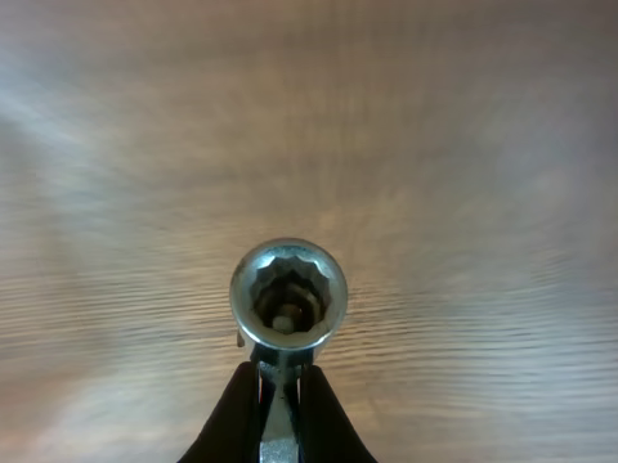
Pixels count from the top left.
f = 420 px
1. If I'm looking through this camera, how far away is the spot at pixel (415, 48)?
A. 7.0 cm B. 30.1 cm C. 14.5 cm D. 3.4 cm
C
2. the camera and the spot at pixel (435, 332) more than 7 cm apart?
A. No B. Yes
B
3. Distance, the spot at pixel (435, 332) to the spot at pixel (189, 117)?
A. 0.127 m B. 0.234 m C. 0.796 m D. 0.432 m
A
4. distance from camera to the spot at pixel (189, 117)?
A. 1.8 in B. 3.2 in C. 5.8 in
C
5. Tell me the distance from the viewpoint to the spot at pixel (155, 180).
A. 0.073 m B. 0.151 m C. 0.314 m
B
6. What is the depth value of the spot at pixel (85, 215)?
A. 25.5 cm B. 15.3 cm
B
